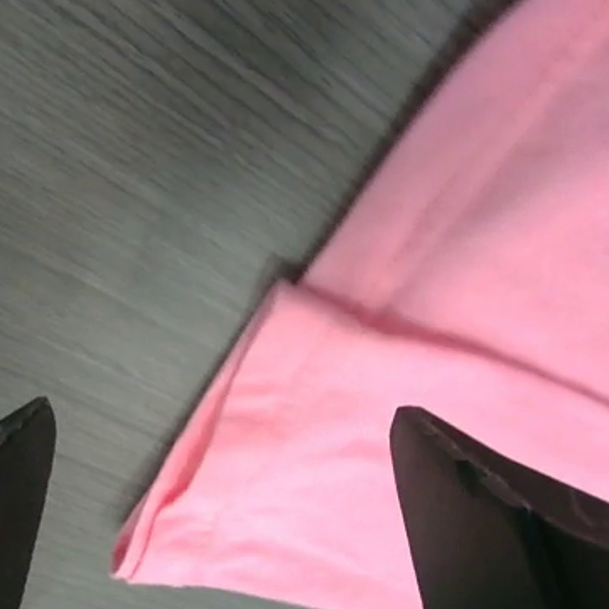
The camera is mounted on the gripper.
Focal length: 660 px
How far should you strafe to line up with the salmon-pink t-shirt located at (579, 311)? The side offset from the fingertips to the salmon-pink t-shirt located at (579, 311) works out to 9.4 cm to the right.
